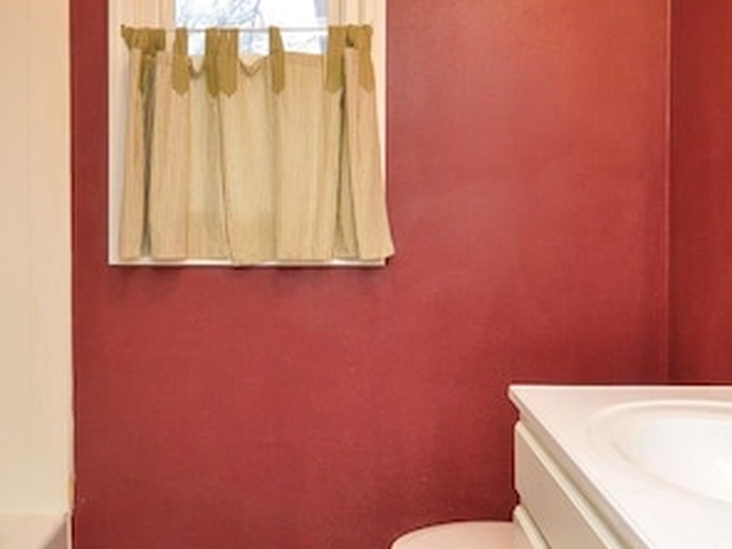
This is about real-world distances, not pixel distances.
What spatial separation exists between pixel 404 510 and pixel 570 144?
1061mm

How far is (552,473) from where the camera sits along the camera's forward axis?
1596 mm

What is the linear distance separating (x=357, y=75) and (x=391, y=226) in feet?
1.33

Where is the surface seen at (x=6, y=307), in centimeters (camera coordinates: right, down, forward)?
(-95, 9, 240)

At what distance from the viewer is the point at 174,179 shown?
2388 millimetres

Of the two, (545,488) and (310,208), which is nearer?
(545,488)

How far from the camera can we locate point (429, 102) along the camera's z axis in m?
2.55

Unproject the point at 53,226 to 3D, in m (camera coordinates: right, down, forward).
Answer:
(-0.82, -0.13, 2.41)

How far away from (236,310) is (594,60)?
1137 millimetres

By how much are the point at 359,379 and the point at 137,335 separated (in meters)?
0.61

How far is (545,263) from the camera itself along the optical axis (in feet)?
8.59

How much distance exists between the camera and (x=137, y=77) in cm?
238

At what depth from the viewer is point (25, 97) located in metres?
2.38

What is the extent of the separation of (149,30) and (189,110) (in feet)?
0.75

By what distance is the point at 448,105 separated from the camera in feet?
8.38

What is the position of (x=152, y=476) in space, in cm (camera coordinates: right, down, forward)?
(-58, 55, 251)

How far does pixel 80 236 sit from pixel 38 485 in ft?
2.23

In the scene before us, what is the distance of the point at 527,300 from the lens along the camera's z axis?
8.59 ft

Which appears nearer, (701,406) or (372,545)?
(701,406)

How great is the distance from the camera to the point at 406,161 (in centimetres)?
255

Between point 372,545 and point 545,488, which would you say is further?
point 372,545
